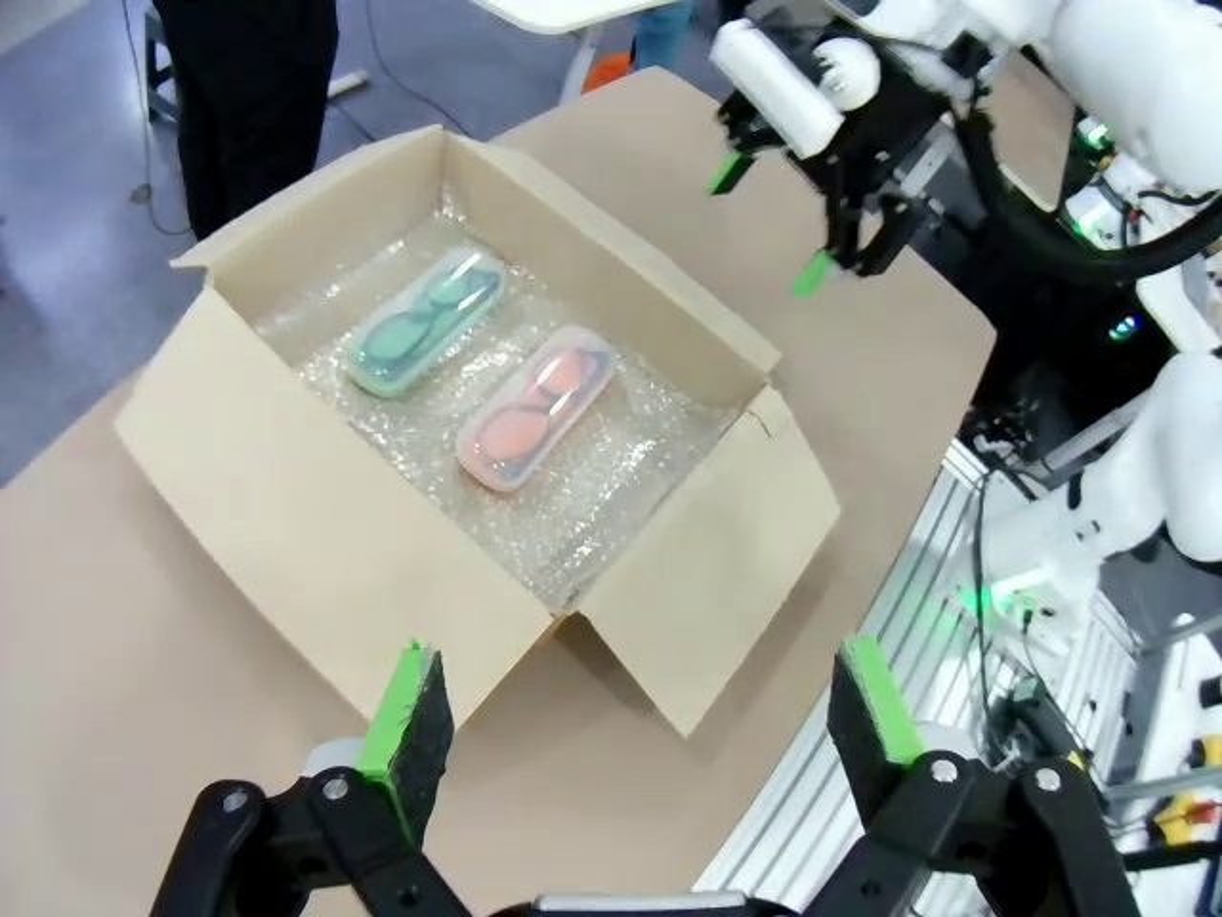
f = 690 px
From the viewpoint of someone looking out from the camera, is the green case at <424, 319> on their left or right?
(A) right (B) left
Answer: B
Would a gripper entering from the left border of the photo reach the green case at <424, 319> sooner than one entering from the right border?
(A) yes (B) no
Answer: A
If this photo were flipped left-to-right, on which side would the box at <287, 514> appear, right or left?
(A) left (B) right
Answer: B
